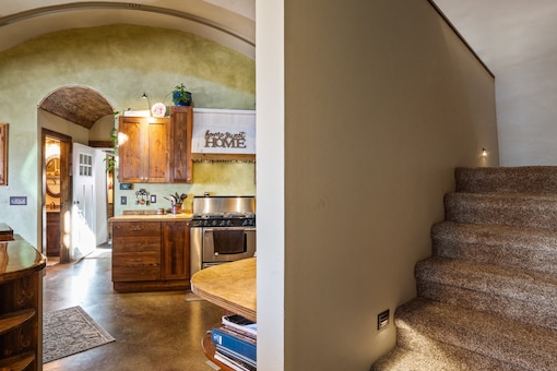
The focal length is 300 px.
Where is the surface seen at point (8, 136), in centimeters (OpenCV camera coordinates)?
(-409, -73, 436)

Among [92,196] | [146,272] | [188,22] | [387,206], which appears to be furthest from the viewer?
[92,196]

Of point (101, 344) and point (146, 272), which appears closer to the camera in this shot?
point (101, 344)

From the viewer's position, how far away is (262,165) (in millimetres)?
1056

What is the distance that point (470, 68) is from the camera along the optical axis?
2.97 metres

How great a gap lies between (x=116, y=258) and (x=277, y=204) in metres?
3.64

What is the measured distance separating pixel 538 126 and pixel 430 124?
2651mm

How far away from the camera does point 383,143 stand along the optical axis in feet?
5.08

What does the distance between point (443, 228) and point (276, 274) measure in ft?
5.12

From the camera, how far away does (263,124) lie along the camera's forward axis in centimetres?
106

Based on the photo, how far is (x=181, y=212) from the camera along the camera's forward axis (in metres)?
4.62

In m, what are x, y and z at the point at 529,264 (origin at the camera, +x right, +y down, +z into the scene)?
(1.43, 0.45, 1.76)

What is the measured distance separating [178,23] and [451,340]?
5201 mm

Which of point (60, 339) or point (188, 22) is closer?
point (60, 339)

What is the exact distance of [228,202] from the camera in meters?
4.79

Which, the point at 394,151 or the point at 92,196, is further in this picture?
the point at 92,196

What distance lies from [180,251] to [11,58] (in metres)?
3.97

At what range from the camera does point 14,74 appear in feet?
14.5

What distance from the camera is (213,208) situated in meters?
4.74

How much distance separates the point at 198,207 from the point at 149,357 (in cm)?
254

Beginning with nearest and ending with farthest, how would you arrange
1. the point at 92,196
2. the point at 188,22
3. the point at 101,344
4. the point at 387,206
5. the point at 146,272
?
the point at 387,206 < the point at 101,344 < the point at 146,272 < the point at 188,22 < the point at 92,196

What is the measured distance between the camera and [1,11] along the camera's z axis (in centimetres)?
388

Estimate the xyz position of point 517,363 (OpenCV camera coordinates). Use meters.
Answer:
(1.01, 0.76, 1.30)
